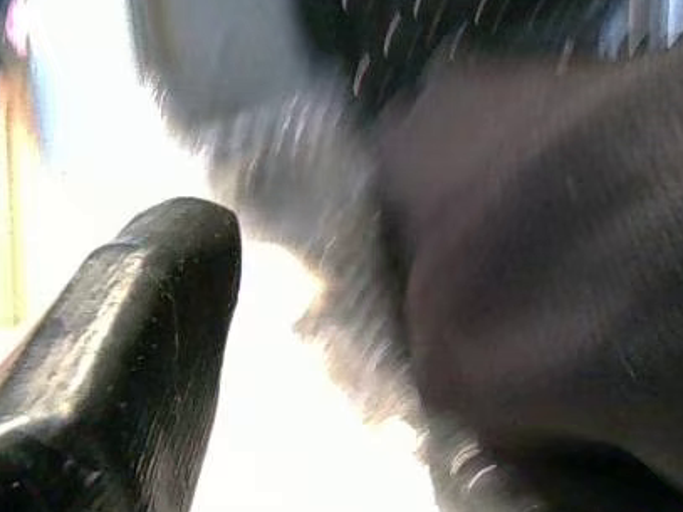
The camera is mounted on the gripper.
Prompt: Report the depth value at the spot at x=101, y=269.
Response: 7.2 cm.

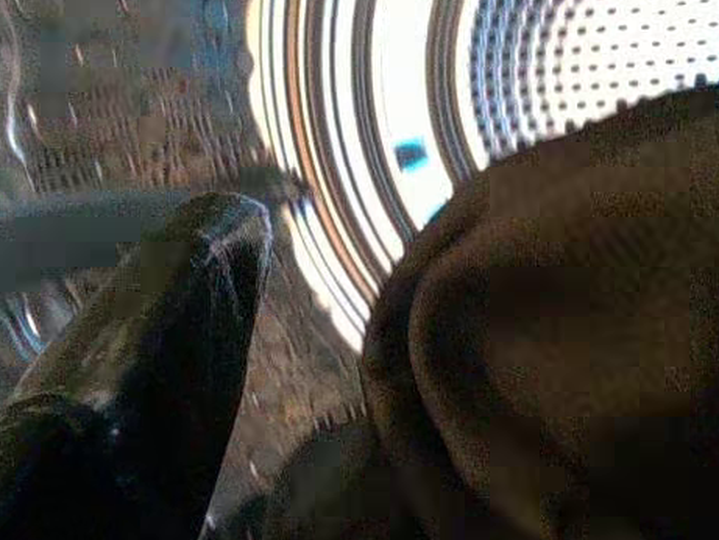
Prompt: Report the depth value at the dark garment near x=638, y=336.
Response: 7.2 cm.

